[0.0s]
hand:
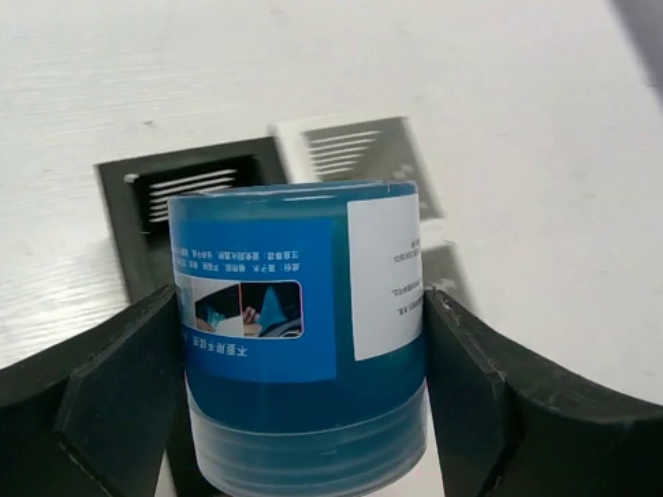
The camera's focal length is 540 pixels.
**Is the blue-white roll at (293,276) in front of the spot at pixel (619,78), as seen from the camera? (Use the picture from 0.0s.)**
yes

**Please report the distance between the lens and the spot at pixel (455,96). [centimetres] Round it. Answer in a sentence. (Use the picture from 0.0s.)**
Looking through the camera, the spot at pixel (455,96) is about 55 cm away.

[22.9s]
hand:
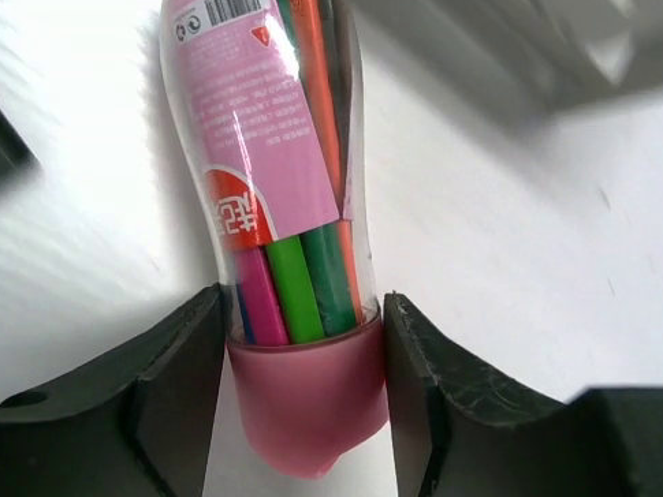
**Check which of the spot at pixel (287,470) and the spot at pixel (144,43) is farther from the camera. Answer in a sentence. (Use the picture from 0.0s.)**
Between the spot at pixel (287,470) and the spot at pixel (144,43), the more distant from the lens is the spot at pixel (144,43).

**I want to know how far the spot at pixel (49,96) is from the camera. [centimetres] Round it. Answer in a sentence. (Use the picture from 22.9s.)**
The distance from the camera to the spot at pixel (49,96) is 14 cm.

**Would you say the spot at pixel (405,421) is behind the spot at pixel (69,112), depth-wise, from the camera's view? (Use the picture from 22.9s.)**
no

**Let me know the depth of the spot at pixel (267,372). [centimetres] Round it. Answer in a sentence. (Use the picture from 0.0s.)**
By my estimate, the spot at pixel (267,372) is 12 cm from the camera.

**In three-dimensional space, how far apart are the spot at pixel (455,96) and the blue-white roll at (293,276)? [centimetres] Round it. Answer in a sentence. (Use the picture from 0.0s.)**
The segment joining the spot at pixel (455,96) and the blue-white roll at (293,276) has a length of 49 cm.

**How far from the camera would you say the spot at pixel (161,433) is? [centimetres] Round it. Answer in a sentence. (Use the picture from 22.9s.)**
The spot at pixel (161,433) has a depth from the camera of 9 cm.

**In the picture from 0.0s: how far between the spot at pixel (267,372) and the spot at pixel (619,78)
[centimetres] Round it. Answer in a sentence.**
The spot at pixel (619,78) lies at a distance from the spot at pixel (267,372) of about 67 cm.

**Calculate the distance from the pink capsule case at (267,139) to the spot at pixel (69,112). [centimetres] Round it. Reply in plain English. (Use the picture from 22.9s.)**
Straight-line distance, the pink capsule case at (267,139) to the spot at pixel (69,112): 6 cm.

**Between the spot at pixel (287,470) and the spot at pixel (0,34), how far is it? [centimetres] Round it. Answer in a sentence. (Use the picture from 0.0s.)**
As the crow flies, the spot at pixel (0,34) to the spot at pixel (287,470) is 46 cm.

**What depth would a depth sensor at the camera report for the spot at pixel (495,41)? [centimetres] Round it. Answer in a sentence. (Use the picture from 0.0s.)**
Looking through the camera, the spot at pixel (495,41) is about 59 cm away.

